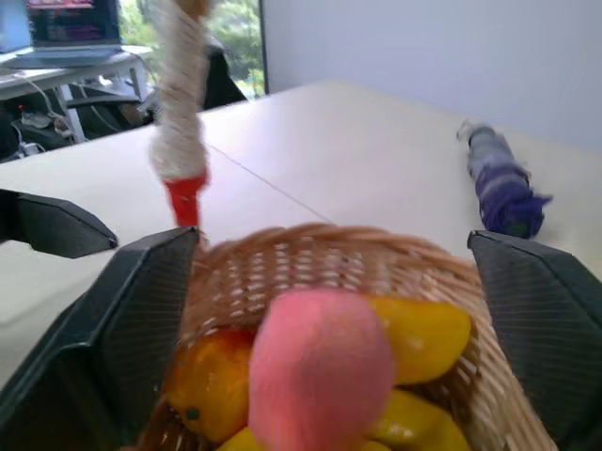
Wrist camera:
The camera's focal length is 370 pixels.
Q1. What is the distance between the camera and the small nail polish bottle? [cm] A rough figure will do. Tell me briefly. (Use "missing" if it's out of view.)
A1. missing

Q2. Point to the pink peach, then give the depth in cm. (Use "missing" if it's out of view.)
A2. (320, 371), 14 cm

